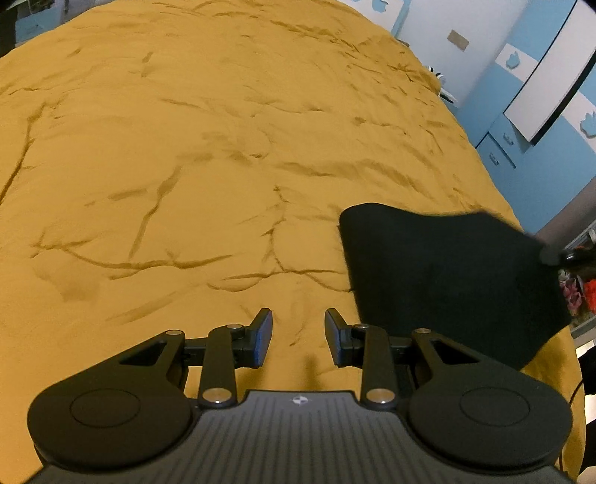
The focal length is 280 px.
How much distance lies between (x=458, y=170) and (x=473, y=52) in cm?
168.9

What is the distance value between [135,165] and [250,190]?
0.433 ft

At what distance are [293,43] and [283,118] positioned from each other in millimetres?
538

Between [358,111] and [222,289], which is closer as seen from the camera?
[222,289]

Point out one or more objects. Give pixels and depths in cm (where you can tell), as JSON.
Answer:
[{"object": "black pants", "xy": [447, 275]}, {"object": "mustard bedspread", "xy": [186, 167], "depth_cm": 27.6}]

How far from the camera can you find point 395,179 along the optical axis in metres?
0.380

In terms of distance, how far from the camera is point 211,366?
0.240 feet

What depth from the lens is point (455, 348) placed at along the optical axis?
7.8 cm

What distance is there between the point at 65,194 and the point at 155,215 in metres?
0.110

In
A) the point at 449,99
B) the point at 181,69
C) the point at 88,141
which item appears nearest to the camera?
the point at 88,141

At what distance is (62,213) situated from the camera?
0.192 meters

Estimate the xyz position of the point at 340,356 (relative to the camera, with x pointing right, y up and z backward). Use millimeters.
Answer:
(15, -41, -97)

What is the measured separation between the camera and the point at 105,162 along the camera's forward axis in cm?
24.0

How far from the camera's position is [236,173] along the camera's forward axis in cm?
29.4

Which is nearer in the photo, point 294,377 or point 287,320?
point 294,377

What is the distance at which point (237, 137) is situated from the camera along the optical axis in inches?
12.95

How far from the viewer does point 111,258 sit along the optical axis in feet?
0.628

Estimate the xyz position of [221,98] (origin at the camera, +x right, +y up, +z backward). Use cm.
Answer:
(-12.3, 23.4, -37.7)
